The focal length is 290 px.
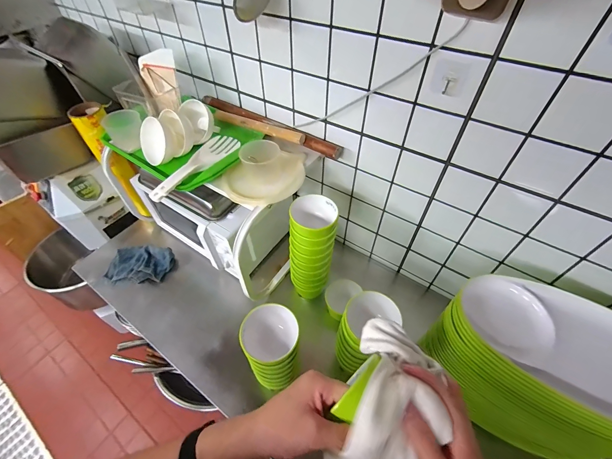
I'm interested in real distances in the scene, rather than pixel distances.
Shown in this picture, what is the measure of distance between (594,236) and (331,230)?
50.9cm

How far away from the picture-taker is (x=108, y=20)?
1.000 meters

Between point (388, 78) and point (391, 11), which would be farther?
point (388, 78)

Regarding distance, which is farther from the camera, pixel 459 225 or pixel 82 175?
pixel 82 175

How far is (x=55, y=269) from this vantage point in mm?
1328

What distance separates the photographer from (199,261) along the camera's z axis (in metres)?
1.014

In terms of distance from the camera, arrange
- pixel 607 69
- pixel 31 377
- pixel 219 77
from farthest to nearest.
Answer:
pixel 31 377 → pixel 219 77 → pixel 607 69

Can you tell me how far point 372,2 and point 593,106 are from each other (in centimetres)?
38.9

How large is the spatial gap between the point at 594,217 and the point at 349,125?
514 millimetres

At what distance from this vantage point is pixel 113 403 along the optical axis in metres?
1.422

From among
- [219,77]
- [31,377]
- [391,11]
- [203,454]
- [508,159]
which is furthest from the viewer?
[31,377]

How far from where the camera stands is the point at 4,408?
4.782 feet

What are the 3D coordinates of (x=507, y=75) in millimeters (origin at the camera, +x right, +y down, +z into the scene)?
(330, -253, 478)

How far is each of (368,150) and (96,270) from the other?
99.0cm

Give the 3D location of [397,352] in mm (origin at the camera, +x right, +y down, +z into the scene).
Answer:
(111, 149, 354)

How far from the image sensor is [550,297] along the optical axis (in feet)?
1.757

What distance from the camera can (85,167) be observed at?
0.989 meters

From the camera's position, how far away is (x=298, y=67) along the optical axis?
0.684 meters

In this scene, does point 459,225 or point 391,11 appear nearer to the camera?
point 391,11

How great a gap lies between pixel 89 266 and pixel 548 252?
4.395 ft

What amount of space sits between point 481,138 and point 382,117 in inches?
7.89

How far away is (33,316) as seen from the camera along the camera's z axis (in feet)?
5.675

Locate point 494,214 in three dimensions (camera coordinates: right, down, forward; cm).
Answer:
(41.6, -3.3, 64.6)
